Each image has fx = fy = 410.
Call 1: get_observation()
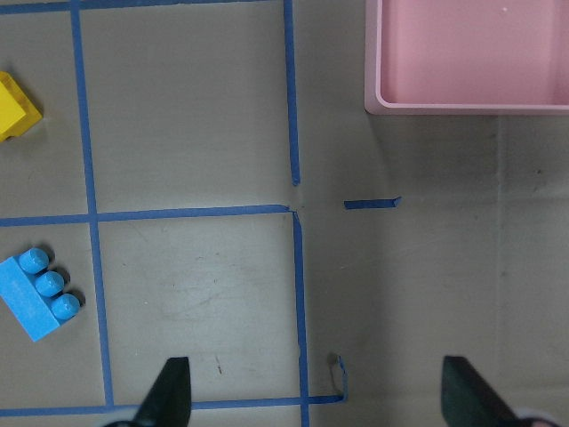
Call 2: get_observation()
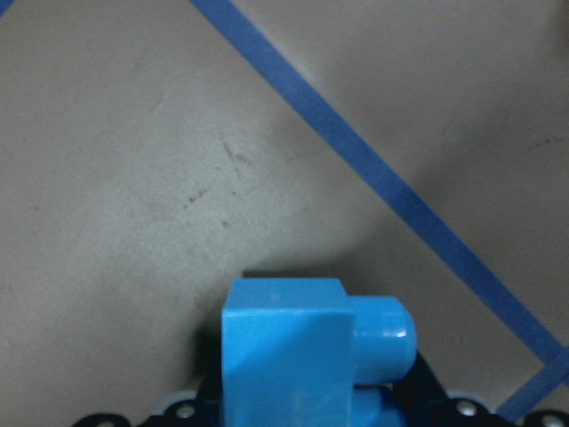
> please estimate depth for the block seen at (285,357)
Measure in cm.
It's roughly 11.2 cm from the lens.
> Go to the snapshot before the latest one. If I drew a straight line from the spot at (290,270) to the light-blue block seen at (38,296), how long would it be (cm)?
~28.6 cm
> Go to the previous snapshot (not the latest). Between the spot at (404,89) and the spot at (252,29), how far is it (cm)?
Roughly 18.5 cm.
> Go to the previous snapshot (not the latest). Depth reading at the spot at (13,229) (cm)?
Its depth is about 48.7 cm.
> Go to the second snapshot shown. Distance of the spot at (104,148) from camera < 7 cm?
No.
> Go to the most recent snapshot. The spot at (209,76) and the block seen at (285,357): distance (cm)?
Looks like 9.7 cm.
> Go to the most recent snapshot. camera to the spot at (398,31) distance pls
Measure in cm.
Depth: 14.2 cm.
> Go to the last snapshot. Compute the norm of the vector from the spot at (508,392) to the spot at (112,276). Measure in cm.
Roughly 15.9 cm.
